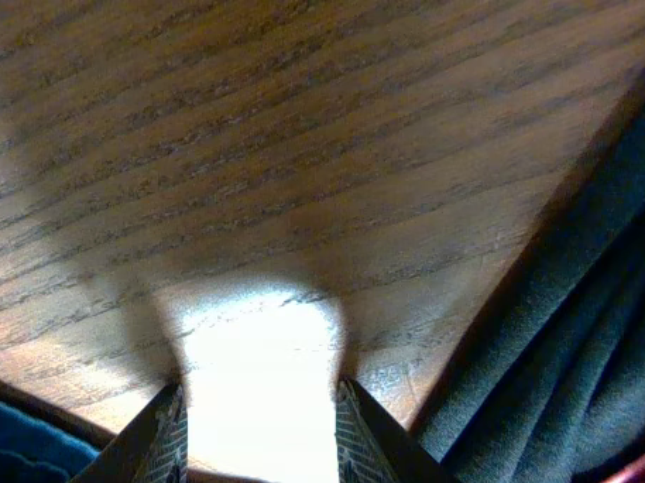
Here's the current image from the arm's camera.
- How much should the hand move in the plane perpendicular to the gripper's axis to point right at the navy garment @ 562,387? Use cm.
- Move the gripper 5.4 cm right and 1.6 cm up.
